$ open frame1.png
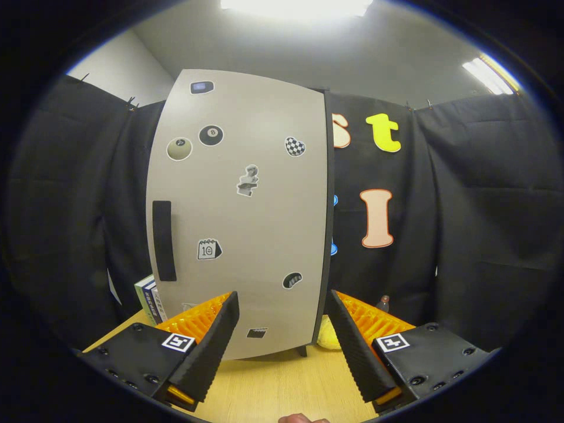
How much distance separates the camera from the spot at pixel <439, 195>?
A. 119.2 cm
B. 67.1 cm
B
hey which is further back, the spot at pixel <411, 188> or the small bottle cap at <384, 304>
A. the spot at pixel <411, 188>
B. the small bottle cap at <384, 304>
A
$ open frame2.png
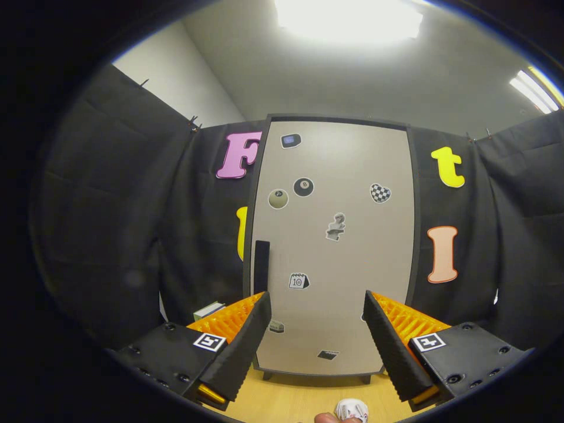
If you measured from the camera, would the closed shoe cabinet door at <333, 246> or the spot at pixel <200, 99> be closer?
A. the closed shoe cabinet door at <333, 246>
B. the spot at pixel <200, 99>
A
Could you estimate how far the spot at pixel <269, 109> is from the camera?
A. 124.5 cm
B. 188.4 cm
B
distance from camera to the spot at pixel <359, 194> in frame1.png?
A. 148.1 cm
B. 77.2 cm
B
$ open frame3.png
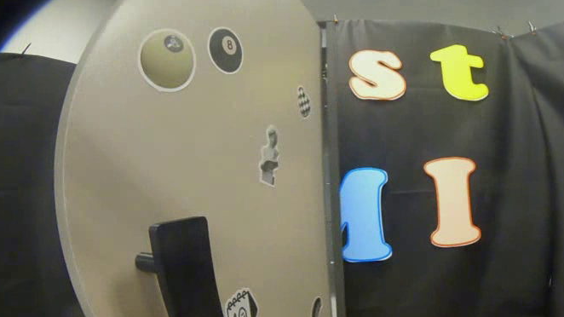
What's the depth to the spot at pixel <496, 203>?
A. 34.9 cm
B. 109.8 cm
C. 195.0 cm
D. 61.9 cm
D
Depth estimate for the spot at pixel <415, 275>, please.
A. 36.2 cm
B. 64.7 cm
B
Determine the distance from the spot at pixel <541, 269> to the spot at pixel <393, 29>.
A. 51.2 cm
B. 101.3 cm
B
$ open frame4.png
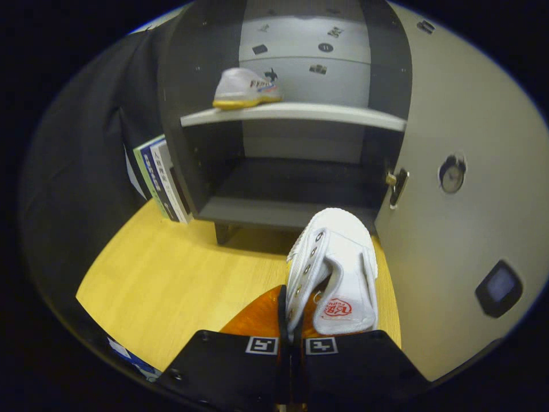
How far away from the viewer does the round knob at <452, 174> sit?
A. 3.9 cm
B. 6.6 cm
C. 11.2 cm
C
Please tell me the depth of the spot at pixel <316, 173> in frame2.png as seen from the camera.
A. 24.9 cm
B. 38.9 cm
B
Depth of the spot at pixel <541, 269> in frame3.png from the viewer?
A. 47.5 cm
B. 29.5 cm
A
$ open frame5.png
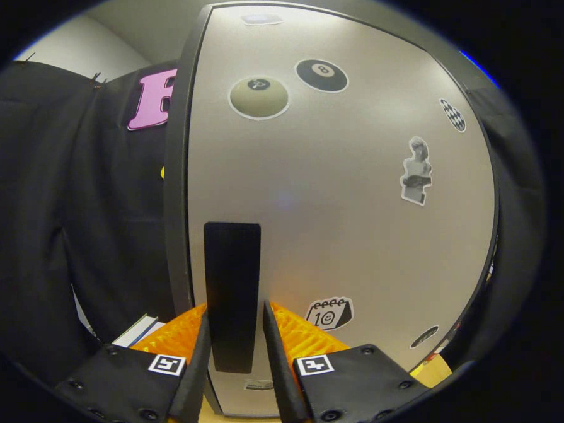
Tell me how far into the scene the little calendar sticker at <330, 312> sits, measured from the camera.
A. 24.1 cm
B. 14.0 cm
B
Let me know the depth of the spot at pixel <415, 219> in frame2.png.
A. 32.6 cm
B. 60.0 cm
A
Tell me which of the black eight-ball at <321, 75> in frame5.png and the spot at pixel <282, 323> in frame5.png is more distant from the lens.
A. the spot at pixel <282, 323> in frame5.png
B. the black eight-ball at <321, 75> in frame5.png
B
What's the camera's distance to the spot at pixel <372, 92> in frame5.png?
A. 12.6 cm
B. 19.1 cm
A
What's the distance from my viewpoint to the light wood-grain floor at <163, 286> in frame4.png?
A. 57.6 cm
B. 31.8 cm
B
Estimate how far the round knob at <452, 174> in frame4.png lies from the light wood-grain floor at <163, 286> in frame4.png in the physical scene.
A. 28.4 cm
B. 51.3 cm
B
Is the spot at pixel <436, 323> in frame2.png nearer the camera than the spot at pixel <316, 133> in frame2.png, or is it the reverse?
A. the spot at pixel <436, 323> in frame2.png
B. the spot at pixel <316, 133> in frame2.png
A
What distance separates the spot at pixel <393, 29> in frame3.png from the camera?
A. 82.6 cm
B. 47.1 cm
A
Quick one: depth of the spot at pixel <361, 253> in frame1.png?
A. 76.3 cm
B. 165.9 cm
A
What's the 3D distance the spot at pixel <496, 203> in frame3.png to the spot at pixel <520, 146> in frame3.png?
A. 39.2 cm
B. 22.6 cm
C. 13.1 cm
B
